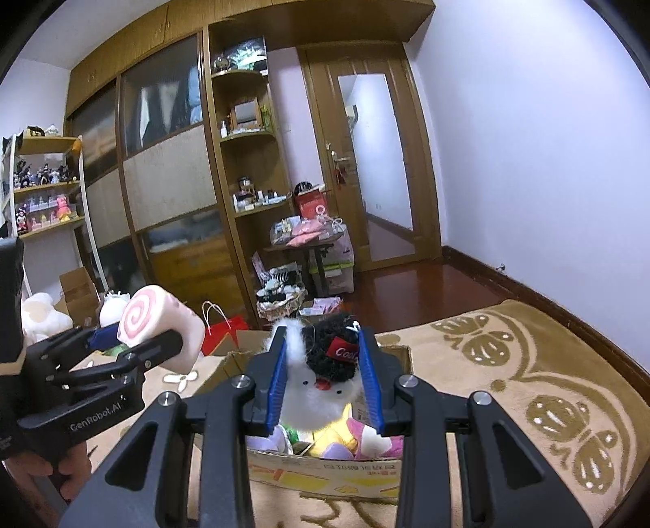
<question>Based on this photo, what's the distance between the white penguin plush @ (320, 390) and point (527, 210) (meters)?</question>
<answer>1.429m.</answer>
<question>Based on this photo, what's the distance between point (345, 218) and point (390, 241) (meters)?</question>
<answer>0.450m.</answer>
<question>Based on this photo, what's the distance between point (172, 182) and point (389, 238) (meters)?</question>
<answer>1.696m.</answer>
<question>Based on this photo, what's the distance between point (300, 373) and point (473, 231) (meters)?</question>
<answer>1.858m.</answer>
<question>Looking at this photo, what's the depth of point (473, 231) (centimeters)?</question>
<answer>157.4cm.</answer>
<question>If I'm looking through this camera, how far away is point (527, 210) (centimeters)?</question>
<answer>97.4cm.</answer>
